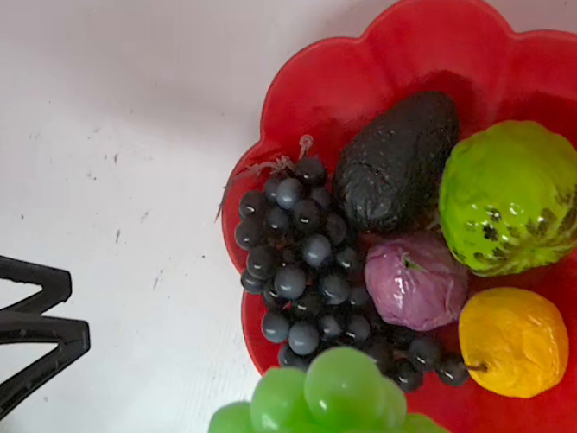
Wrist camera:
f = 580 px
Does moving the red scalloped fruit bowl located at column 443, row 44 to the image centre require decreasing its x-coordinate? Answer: yes
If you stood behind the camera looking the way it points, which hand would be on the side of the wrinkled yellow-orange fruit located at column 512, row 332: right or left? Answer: right
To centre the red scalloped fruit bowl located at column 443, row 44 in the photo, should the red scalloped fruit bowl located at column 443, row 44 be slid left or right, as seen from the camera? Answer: left
